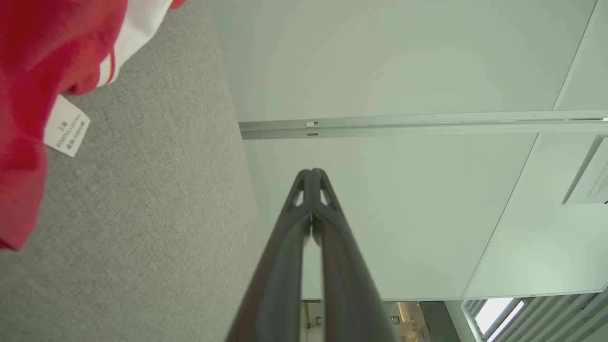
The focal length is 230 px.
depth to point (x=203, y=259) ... 25.9 cm.
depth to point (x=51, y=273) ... 11.2 cm.
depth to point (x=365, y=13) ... 49.1 cm.
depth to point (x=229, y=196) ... 33.8 cm.
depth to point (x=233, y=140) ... 36.1 cm.
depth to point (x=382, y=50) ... 53.2 cm.
